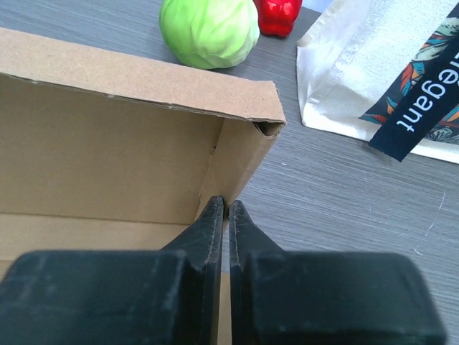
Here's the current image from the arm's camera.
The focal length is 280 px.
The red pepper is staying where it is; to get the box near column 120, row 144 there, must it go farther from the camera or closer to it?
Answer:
farther
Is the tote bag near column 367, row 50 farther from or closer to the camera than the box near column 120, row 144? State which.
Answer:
farther
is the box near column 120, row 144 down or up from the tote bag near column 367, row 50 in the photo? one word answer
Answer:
down
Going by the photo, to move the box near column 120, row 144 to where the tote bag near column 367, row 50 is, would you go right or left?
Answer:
right
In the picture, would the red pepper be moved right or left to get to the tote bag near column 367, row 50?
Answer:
right
